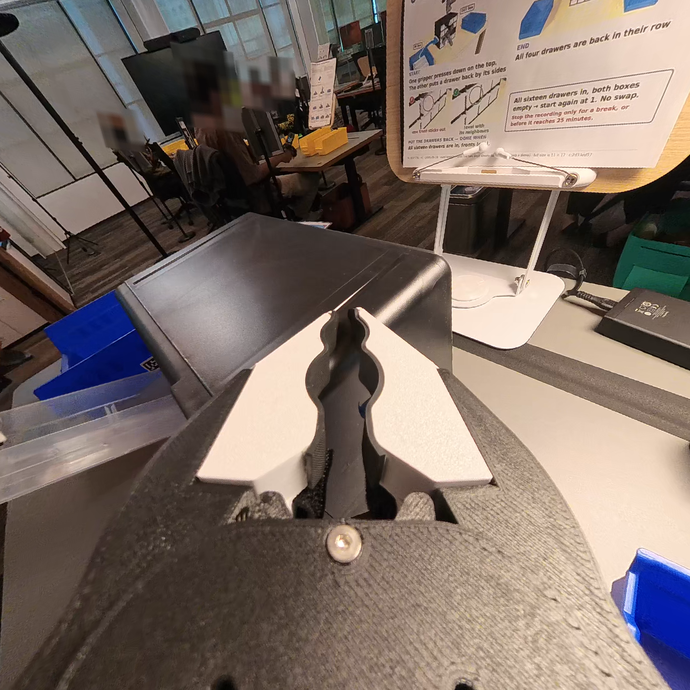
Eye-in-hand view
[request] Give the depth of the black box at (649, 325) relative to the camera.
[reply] I'd say 31.0 centimeters.
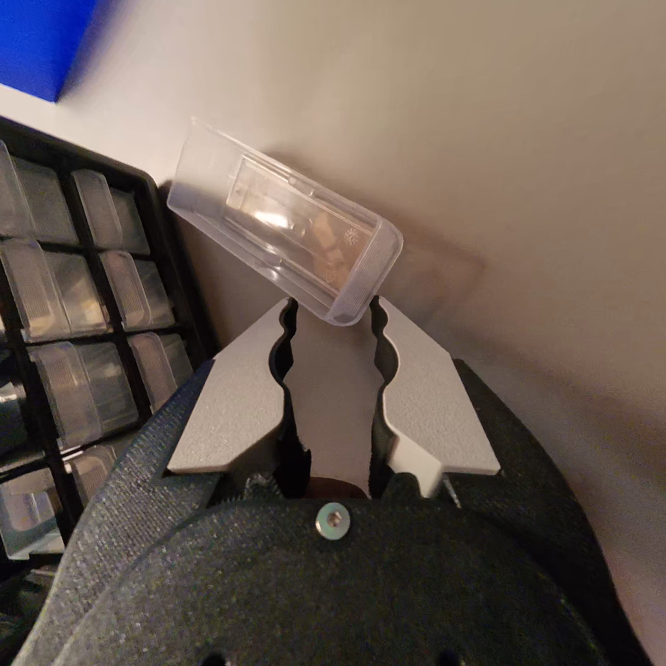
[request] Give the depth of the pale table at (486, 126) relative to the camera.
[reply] I'd say 13.9 centimeters.
